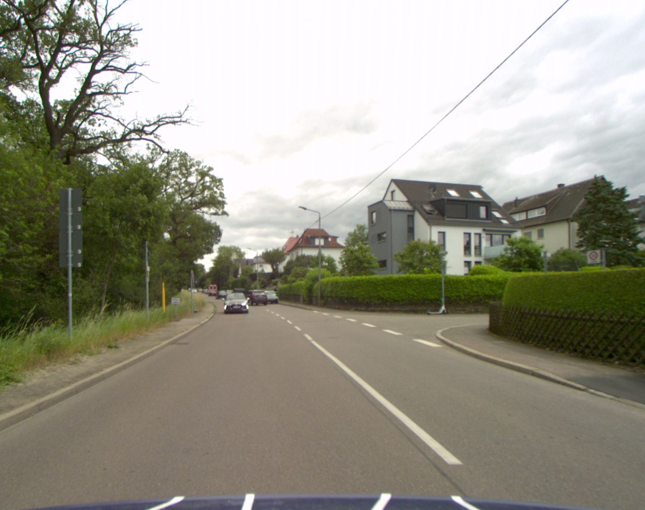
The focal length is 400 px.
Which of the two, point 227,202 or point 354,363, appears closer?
point 354,363

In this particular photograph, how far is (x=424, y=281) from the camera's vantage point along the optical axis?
2781 cm

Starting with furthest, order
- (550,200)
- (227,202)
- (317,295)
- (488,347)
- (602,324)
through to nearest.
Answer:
(227,202), (550,200), (317,295), (488,347), (602,324)

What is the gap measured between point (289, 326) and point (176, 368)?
8947 mm

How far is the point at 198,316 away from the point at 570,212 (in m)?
42.9

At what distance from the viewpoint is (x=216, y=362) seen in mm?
9125

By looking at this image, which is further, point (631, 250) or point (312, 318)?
point (631, 250)

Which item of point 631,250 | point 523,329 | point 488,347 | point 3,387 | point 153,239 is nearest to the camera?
point 3,387

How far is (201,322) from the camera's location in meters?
18.8

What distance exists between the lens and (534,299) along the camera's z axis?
11.6 metres

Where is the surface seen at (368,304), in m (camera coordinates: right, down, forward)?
(2.84, 3.52, 28.57)

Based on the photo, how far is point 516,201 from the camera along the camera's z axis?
60260 mm

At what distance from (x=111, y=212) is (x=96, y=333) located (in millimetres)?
12648

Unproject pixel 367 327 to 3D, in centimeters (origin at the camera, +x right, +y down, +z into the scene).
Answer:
(166, 299, 1676)

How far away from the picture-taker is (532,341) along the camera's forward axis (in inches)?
411

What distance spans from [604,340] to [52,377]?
10915mm

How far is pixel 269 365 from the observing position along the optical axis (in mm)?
8677

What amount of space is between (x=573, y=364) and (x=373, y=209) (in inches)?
1495

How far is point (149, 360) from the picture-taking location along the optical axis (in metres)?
9.29

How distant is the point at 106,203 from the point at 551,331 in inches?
742

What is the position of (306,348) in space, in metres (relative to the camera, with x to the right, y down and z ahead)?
(-0.52, 2.59, 11.05)

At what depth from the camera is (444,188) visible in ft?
162

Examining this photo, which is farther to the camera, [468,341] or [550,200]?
[550,200]
